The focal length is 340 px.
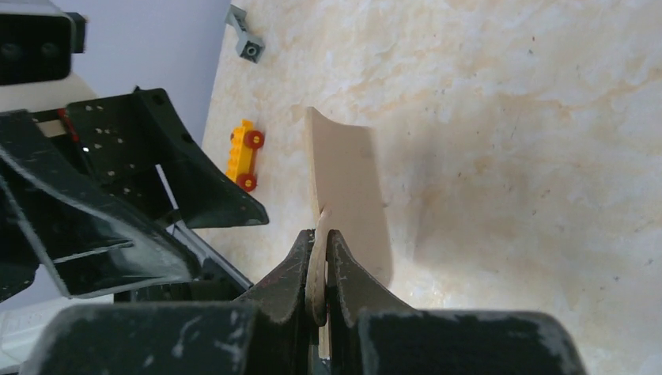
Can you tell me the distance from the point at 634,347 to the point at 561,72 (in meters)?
0.17

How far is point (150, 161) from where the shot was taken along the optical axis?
0.740 ft

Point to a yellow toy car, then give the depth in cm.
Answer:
[243,154], 50.0 cm

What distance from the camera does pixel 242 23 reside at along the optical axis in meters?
0.60

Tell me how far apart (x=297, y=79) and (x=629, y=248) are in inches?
15.19

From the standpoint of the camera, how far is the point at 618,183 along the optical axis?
191mm

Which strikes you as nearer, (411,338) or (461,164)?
(411,338)

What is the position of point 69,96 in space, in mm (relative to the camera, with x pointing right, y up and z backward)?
(-158, 54, -204)

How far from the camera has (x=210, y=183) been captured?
0.699ft

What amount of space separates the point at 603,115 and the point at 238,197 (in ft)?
0.73

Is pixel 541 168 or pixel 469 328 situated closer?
pixel 469 328

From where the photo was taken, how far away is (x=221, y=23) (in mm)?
721

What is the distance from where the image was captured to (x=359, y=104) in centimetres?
36.1

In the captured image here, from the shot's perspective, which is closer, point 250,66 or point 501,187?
point 501,187

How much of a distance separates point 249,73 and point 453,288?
0.47m

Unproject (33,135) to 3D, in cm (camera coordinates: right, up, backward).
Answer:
(-14.6, 2.5, -16.7)

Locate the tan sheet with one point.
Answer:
[345, 179]

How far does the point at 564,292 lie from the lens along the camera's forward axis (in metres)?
0.20

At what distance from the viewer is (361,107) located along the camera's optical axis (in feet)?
1.17
